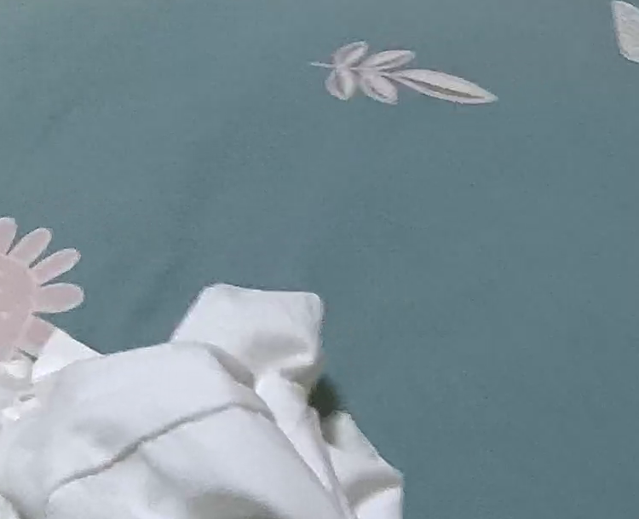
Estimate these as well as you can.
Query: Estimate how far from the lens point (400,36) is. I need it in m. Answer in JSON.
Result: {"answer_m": 0.452}
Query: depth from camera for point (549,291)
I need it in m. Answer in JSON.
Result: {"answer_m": 0.290}
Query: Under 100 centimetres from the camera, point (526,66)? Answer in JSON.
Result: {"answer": true}
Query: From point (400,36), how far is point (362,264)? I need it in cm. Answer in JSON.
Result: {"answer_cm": 23.5}
